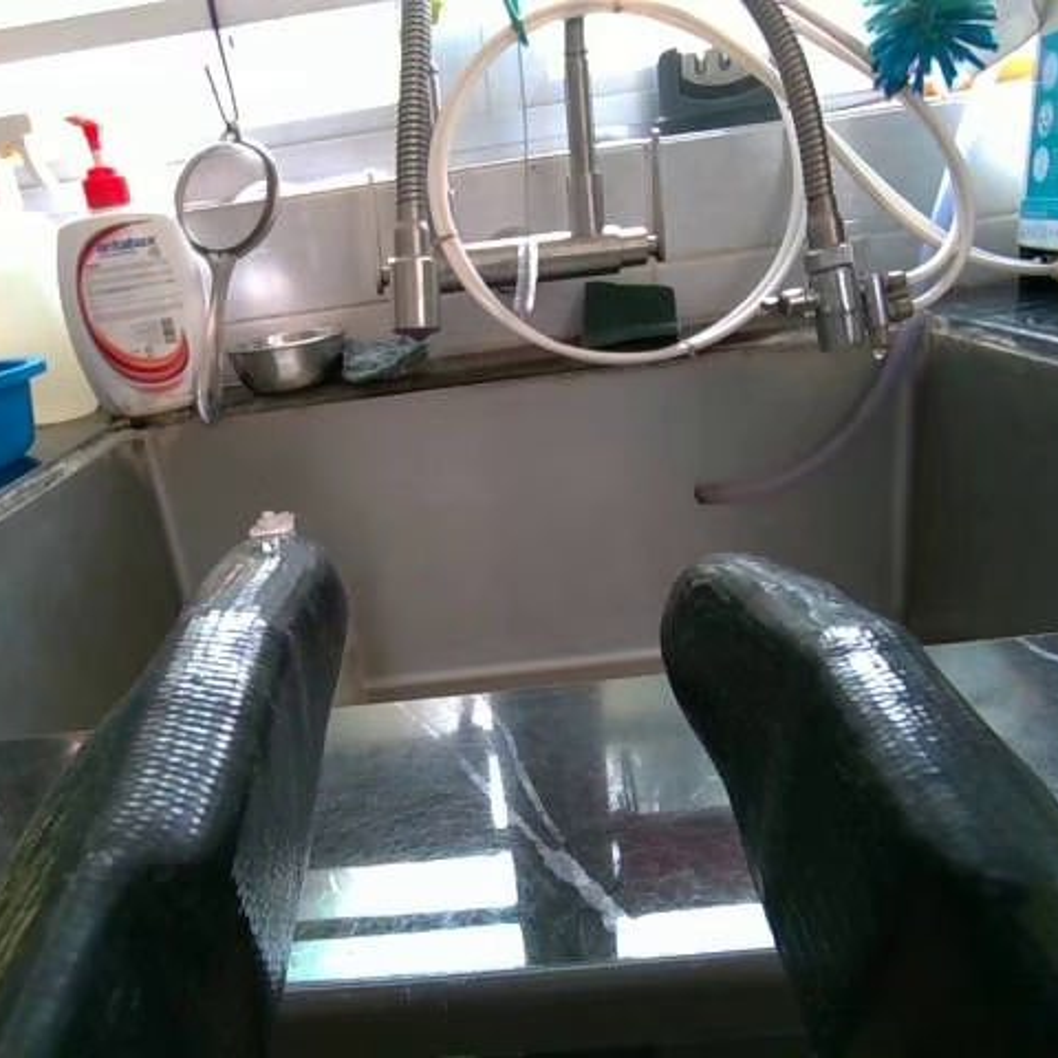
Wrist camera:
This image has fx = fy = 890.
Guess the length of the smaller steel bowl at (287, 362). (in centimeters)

7.2 cm.

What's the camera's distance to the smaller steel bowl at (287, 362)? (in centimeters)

Approximately 59.4 cm.

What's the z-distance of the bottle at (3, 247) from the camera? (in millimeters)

Roughly 589 mm.

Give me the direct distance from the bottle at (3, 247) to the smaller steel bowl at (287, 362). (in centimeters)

That's roughly 20.5 cm.

